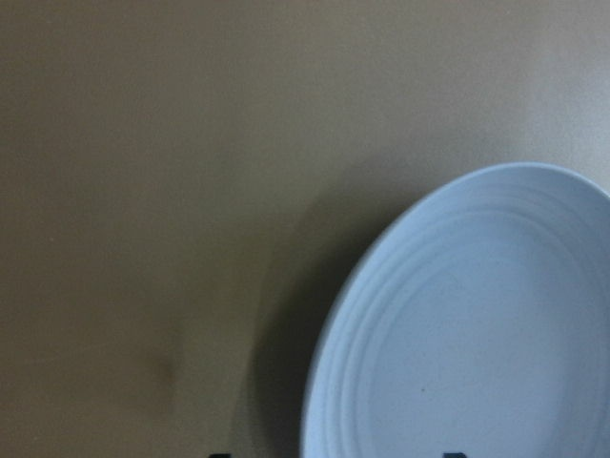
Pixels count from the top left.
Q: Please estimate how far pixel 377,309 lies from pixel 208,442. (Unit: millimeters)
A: 89
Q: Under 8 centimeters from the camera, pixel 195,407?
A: no
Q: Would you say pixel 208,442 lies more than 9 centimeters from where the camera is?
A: yes
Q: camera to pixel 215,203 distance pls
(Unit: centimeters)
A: 17.4
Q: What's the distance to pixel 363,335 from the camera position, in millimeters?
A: 195
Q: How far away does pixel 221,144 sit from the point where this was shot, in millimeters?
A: 174
